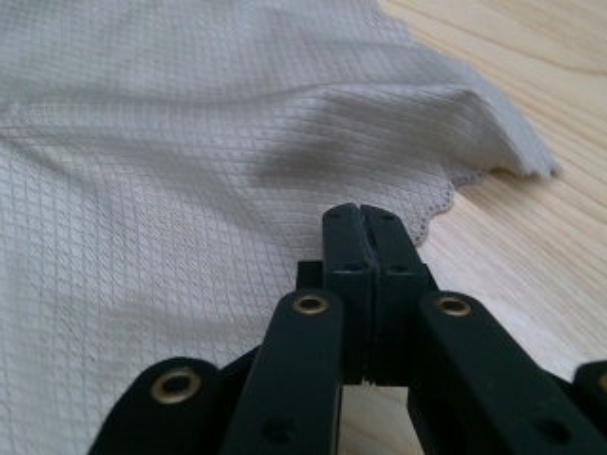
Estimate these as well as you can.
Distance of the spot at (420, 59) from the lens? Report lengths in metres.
approx. 0.125 metres

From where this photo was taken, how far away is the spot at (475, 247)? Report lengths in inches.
approx. 4.5 inches

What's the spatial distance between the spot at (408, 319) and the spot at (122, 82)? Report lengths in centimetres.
approx. 12.0 centimetres

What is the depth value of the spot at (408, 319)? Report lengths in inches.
approx. 2.8 inches

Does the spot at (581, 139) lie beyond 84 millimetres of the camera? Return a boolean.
true

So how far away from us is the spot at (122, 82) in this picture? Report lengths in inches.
approx. 5.4 inches

